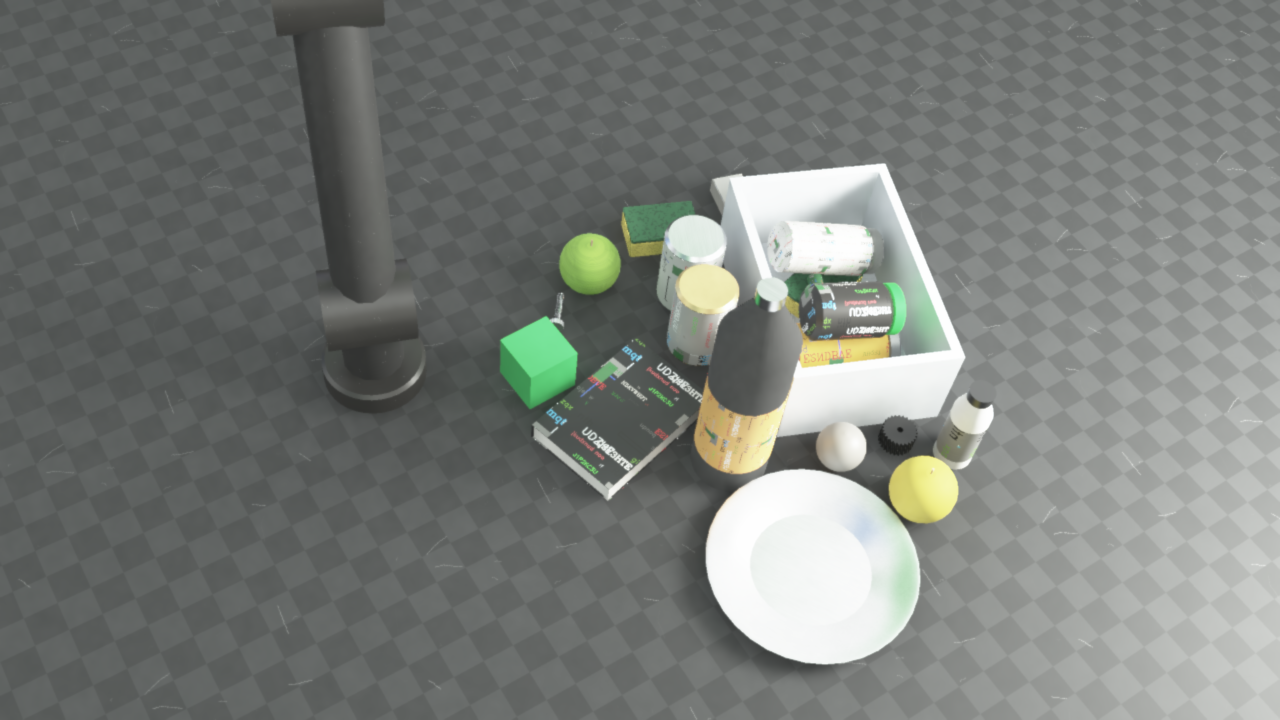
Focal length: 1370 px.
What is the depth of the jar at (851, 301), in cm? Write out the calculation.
Actual span: about 6.3 cm
Opposite edges: (851, 282), (853, 338)
Span in pixels = sqrt((853 - 851)^2 + (338 - 282)^2) = 56 px
Depth = focal length * actual span / span in pixels = 1370 * 6.3 / 56 = 154.1 cm
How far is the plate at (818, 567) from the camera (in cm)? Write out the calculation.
Actual span: about 23.2 cm
Opposite edges: (707, 567), (918, 567)
Span in pixels = 918 - 707 = 211 px
Depth = focal length * actual span / span in pixels = 1370 * 23.2 / 211 = 150.6 cm
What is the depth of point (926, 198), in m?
1.85
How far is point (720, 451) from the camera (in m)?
1.49
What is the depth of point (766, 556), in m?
1.50
